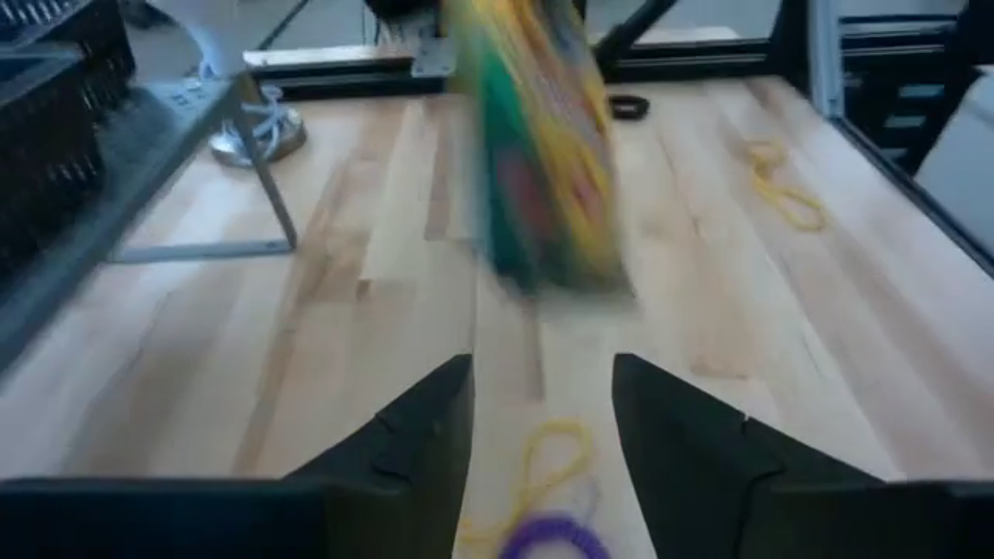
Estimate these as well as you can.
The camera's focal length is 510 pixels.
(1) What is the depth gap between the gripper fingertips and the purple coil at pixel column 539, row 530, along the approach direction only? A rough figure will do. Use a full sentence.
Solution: The remaining forward travel before the fingers are even with the purple coil at pixel column 539, row 530 is 8 centimeters.
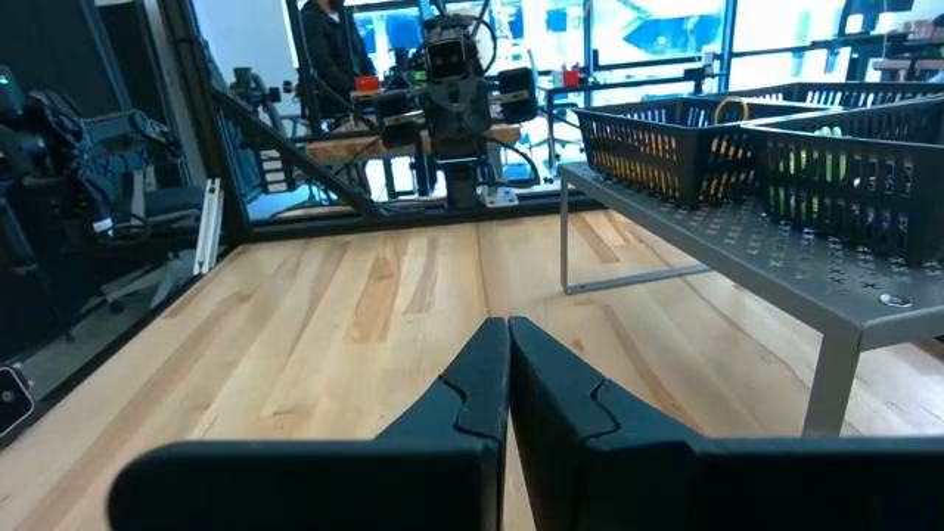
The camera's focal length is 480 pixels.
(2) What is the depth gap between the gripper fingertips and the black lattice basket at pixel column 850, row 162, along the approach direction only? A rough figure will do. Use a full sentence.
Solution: The remaining forward travel before the fingers are even with the black lattice basket at pixel column 850, row 162 is 13 centimeters.
